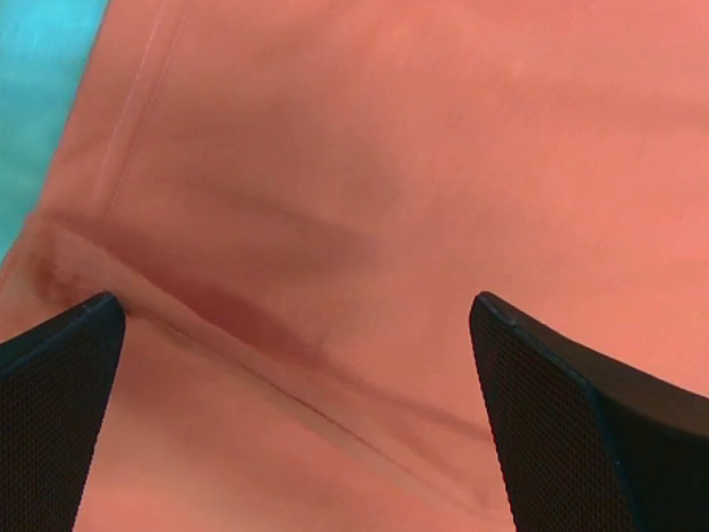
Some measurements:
Q1. How much farther from the viewer is the point at (423, 249) than the point at (21, 282)? Roughly is fine.
A1. The gap is 0.03 metres.

Q2. Depth check: is the point at (27, 41) in front of the point at (623, 80) from the camera's point of view? Reply YES or NO.
A2. YES

Q3. From where this photo was taken, how far away is the point at (187, 60)? Roughly is fine.
A3. Maybe 0.16 metres.

Q4. Give me the range from the camera to the point at (213, 374). Roughly is fine.
A4. The camera is 0.19 metres from the point at (213, 374).

Q5. What depth does the camera see the point at (467, 100) at? Roughly is fine.
A5. Close to 0.19 metres.

Q6. How far off is the point at (467, 100) from the point at (187, 60)? Roughly is fine.
A6. roughly 0.08 metres

Q7. Next, the distance between the point at (623, 80) and the point at (27, 41). Roughly is fine.
A7. It's about 0.18 metres.

